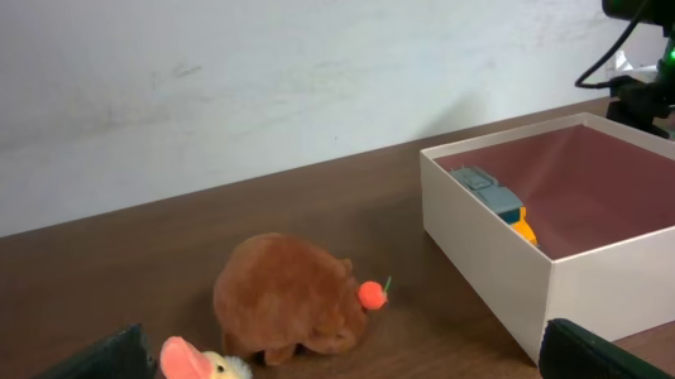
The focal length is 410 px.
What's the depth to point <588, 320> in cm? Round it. 27 cm.
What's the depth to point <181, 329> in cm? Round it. 36 cm.
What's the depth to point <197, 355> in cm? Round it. 25 cm.
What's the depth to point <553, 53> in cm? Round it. 66 cm.
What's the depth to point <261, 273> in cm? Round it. 29 cm.
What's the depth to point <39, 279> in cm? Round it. 46 cm.
